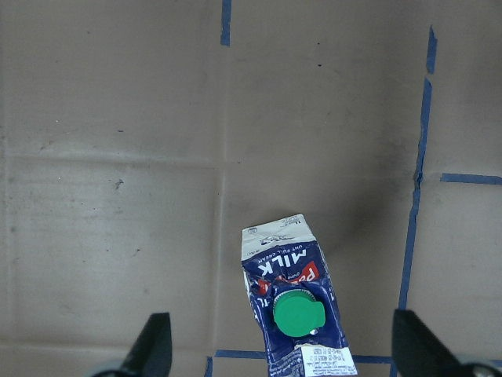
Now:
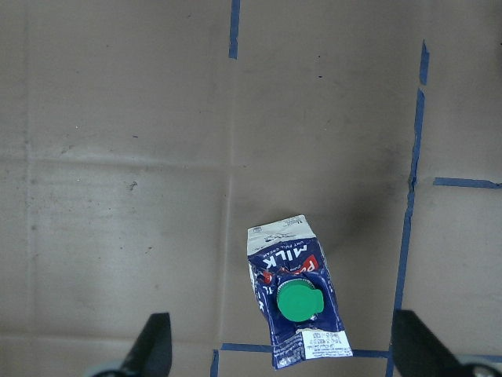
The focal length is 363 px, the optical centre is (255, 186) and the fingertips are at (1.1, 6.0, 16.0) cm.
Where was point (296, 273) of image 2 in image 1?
[295, 283]
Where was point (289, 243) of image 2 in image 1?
[287, 248]
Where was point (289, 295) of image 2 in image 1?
[287, 308]
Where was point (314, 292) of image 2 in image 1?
[315, 305]
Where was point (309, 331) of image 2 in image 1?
[309, 346]
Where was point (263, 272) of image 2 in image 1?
[258, 280]
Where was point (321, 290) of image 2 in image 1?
[322, 302]
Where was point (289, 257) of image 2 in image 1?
[287, 263]
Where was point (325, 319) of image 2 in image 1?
[326, 333]
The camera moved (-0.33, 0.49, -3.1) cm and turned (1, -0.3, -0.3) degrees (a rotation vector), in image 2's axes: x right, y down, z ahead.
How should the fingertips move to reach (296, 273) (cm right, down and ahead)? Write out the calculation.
In image 1: (295, 283)
Lens distortion: small
Without the rotation = (295, 283) rotated by (-1, 0.3, 0.3) degrees = (297, 290)
Parallax in y = 290 - 273 = 17 px
Pixels from centre = 290 - 186 = 104 px
Depth = (focal length × move down - pixels from centre × move ahead) / parallax = (363 × 0.49 - 104 × (-3.1)) / 17 = (177.87 - (-322.4)) / 17 = 500.27 / 17 = 29.4 cm
Right of the camera = (x - centre x) × depth / focal length = (296 - 255) × 29.4 / 363 = 3.3 cm
Down from the camera = (y - centre y) × depth / focal length = (273 - 186) × 29.4 / 363 = 7.0 cm
Offset = (right, down, depth) - fingertips = (3.3, 7.0, 29.4) - (1.1, 6.0, 16.0) = (2.2, 1.0, 13.4) cm
If I closed now, would that point be between the fingertips? no
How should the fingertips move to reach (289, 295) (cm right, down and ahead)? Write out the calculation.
In image 1: (287, 308)
Lens distortion: small
Without the rotation = (287, 308) rotated by (-1, 0.3, 0.3) degrees = (288, 315)
Parallax in y = 315 - 295 = 20 px
Pixels from centre = 315 - 186 = 129 px
Depth = (focal length × move down - pixels from centre × move ahead) / parallax = (363 × 0.49 - 129 × (-3.1)) / 20 = (177.87 - (-399.9)) / 20 = 577.77 / 20 = 28.9 cm
Right of the camera = (x - centre x) × depth / focal length = (289 - 255) × 28.9 / 363 = 2.7 cm
Down from the camera = (y - centre y) × depth / focal length = (295 - 186) × 28.9 / 363 = 8.7 cm
Offset = (right, down, depth) - fingertips = (2.7, 8.7, 28.9) - (1.1, 6.0, 16.0) = (1.6, 2.7, 12.9) cm
If I closed now, would that point be between the fingertips? no
